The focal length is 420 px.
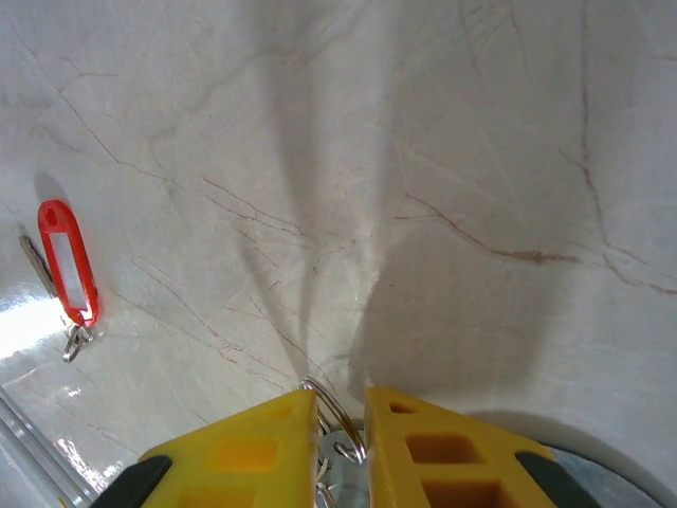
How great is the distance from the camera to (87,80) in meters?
0.116

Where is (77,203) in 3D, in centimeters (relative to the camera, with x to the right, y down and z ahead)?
(-8.7, -1.8, 14.0)

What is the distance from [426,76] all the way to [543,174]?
2.4 cm

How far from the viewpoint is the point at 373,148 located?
77mm

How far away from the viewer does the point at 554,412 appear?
7.4 cm

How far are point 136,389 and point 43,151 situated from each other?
0.306ft

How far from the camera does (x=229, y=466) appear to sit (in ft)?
0.240

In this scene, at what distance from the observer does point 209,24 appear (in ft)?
0.287

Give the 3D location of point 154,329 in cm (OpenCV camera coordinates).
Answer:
(-6.0, 2.5, 13.9)

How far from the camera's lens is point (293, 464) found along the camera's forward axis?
0.205 ft

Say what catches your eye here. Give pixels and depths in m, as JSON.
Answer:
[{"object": "key", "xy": [68, 266], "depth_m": 0.154}]

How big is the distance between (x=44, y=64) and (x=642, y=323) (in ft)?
0.534

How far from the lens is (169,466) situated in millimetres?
62

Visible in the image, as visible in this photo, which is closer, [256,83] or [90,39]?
[256,83]

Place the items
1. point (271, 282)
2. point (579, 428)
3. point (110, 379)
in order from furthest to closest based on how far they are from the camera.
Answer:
point (110, 379) → point (271, 282) → point (579, 428)

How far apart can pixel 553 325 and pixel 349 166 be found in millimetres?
46

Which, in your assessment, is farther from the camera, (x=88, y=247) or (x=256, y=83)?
(x=88, y=247)

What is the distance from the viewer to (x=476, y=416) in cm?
8.3
